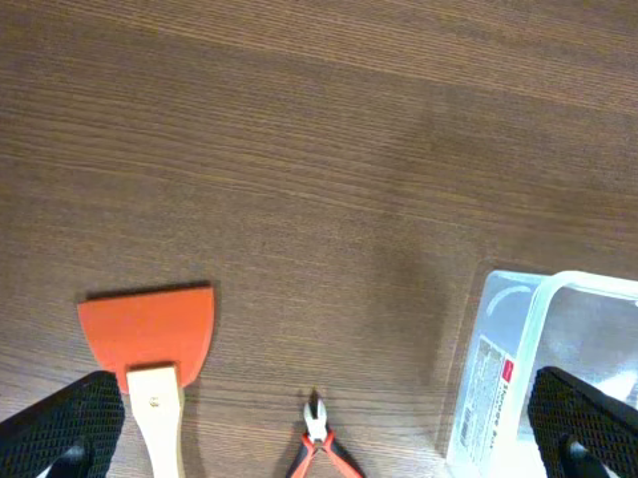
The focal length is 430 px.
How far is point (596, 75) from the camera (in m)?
0.33
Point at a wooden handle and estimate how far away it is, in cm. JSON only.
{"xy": [152, 383], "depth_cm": 30.8}
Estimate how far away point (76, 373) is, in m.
0.32
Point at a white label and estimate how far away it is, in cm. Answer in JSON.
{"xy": [492, 364], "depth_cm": 28.0}
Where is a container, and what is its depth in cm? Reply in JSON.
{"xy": [637, 336], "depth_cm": 34.4}
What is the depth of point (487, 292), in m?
0.34
